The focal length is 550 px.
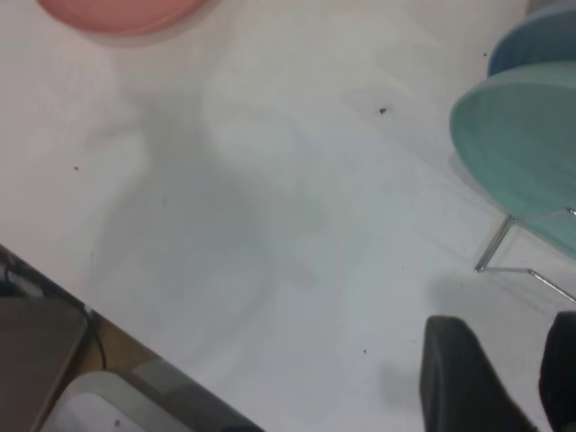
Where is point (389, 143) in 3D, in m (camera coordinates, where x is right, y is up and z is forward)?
(0.078, 0.057, 0.404)

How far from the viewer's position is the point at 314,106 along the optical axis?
422 millimetres

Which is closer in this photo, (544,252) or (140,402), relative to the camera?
(544,252)

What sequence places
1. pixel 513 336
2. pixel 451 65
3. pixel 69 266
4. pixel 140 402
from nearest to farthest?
pixel 513 336
pixel 451 65
pixel 69 266
pixel 140 402

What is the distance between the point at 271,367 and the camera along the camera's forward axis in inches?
15.70

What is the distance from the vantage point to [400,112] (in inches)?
15.96

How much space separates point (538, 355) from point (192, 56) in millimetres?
343

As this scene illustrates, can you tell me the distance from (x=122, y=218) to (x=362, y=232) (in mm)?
195

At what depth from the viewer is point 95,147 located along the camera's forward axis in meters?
0.464

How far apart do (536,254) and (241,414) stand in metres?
0.233

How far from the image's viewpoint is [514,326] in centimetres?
36.4

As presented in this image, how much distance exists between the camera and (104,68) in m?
0.474

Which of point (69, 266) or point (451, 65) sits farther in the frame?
point (69, 266)

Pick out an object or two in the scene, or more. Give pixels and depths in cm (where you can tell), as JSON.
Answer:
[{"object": "teal plate", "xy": [523, 143], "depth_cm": 28.9}, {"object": "pink plate", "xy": [117, 13], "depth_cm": 46.9}, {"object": "rack wire", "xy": [496, 243]}]

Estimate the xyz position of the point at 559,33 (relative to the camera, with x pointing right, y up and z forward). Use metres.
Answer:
(0.116, 0.079, 0.232)

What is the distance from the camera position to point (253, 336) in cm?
40.6

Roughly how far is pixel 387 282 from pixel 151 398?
527 mm

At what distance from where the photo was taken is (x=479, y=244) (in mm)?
377
